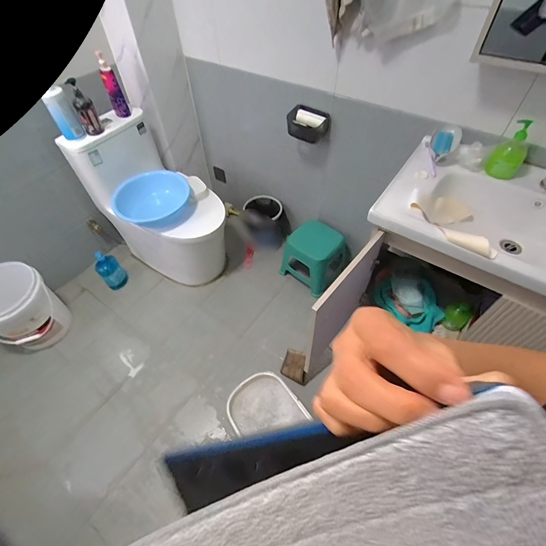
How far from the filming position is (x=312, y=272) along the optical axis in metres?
1.494

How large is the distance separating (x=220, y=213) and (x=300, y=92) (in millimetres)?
566

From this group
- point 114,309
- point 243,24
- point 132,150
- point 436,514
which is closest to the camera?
point 436,514

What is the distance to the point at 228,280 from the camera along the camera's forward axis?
5.358ft

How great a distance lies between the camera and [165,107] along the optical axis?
1.414 meters

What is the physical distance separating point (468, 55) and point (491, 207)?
0.418 meters

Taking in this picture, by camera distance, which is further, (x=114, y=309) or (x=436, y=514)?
(x=114, y=309)

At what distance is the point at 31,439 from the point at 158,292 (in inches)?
29.79

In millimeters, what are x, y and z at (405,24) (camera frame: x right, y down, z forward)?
(357, -668, 833)

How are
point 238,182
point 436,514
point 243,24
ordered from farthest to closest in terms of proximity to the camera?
point 238,182 > point 243,24 > point 436,514

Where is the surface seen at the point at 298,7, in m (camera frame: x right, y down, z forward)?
(0.079, -0.816, 0.951)

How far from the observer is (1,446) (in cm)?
116.5

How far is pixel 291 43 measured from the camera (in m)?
1.081

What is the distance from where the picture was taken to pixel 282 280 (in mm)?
1600

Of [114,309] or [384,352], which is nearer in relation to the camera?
[384,352]

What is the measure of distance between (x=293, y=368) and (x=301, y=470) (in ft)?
3.838

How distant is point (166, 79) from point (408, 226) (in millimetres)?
1217

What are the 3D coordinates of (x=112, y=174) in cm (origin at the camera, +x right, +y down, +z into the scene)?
(-68.1, -41.9, 131.6)

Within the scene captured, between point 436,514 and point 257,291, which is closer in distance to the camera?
point 436,514

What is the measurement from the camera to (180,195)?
4.407 feet

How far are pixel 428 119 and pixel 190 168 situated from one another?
1.162 meters

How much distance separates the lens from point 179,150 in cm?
157.7

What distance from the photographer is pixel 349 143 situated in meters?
1.168
